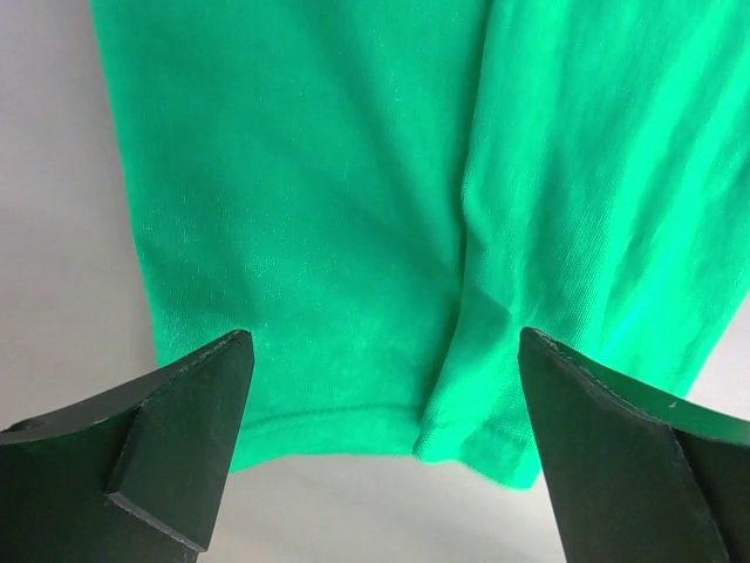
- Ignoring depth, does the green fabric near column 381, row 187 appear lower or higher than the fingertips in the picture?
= higher
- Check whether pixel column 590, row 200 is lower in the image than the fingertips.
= no
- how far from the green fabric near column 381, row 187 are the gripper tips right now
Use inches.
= 2.0
